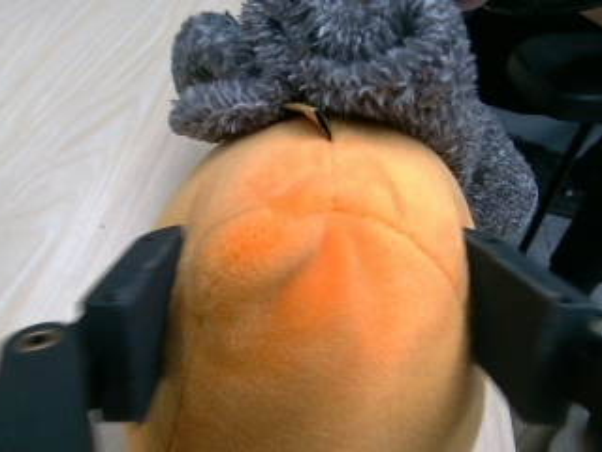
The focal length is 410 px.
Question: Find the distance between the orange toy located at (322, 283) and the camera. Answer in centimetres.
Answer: The camera is 7.5 centimeters from the orange toy located at (322, 283).

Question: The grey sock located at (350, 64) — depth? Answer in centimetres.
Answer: Approximately 9.8 centimeters.

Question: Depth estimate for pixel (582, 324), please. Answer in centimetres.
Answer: Approximately 7.1 centimeters.

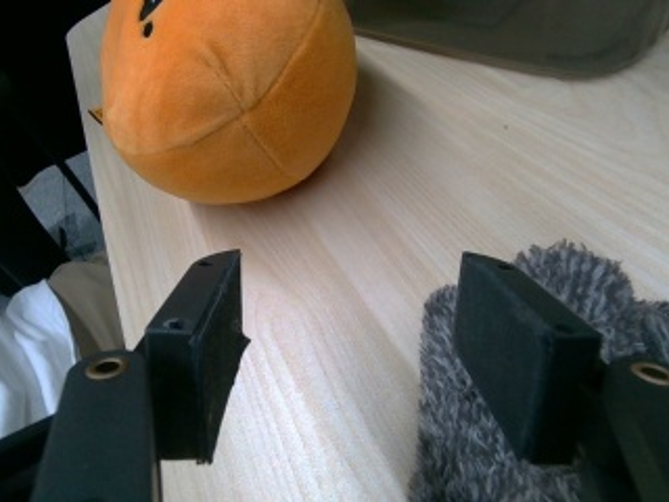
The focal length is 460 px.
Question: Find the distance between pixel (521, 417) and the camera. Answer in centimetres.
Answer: The camera is 7.6 centimeters from pixel (521, 417).

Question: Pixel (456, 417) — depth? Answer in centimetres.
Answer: Approximately 13.2 centimeters.

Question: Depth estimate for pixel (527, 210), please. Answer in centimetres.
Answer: Approximately 18.6 centimeters.

